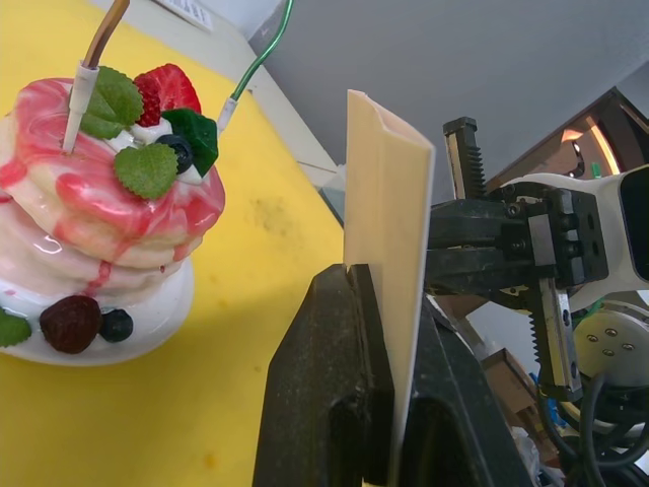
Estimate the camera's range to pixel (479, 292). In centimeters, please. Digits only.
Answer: 13.3
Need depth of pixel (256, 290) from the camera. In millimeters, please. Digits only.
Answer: 270
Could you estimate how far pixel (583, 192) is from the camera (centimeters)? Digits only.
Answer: 14.8
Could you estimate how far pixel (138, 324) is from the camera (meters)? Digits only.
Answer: 0.172
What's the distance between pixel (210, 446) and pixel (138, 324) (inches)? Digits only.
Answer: 2.4
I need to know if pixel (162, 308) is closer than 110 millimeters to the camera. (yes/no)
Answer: No
